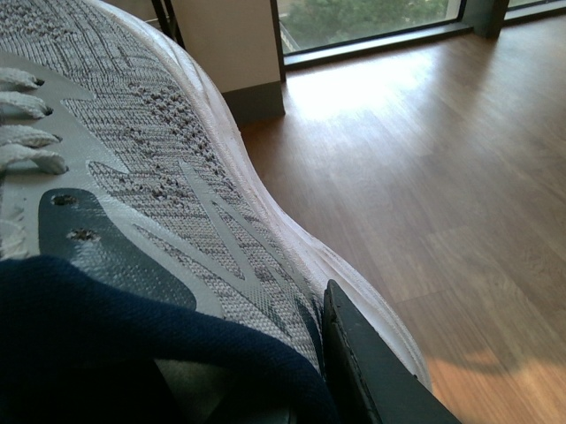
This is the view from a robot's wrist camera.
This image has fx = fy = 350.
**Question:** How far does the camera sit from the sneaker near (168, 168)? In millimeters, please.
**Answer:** It's about 97mm away.

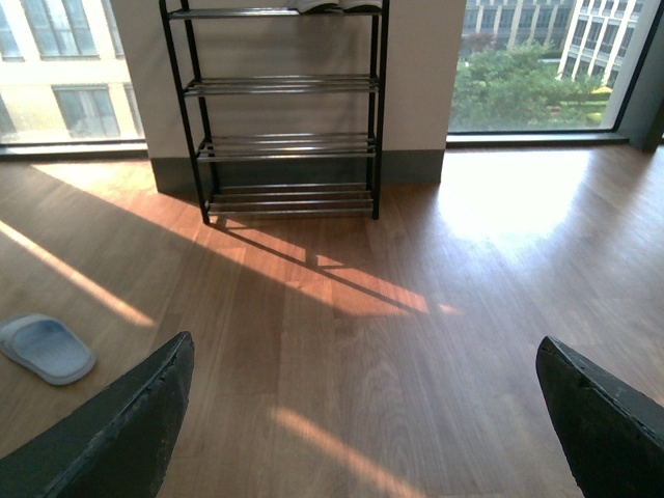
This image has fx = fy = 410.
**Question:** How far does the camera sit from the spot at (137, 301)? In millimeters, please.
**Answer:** It's about 871mm away.

